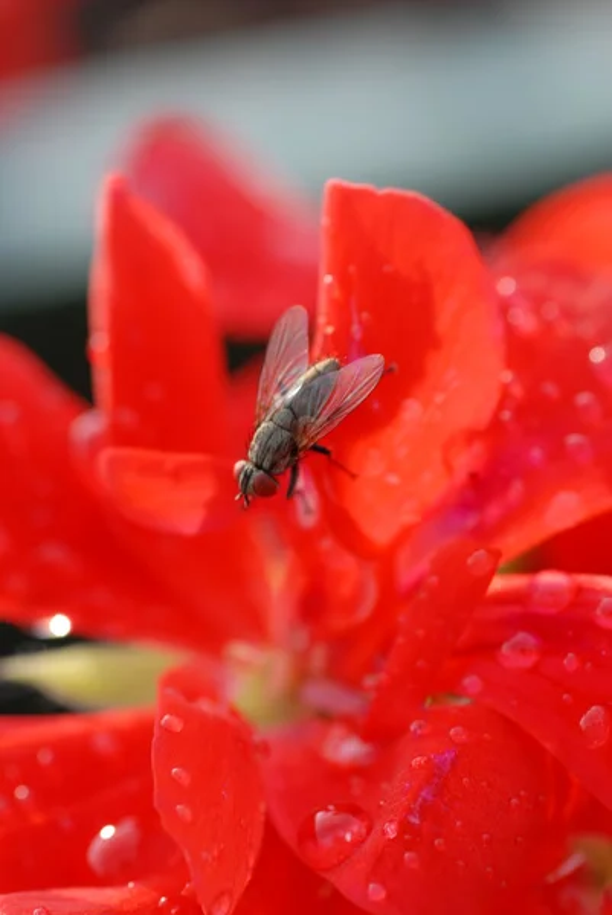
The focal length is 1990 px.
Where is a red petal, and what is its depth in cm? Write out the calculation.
Pixel: (415, 333)
Edges: (400, 192), (409, 525)
Size in the image = √((409 - 400)² + (525 - 192)²) = 333 px
True size ≈ 1.4 cm
Distance = focal length · true size / size in the image = 1990 · 1.4 / 333 = 8.4 cm
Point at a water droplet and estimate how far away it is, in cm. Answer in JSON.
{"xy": [333, 834], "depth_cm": 7.8}
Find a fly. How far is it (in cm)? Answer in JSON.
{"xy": [298, 406], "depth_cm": 8.1}
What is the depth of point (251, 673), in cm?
9.9
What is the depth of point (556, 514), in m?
0.081
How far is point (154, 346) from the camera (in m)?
0.095
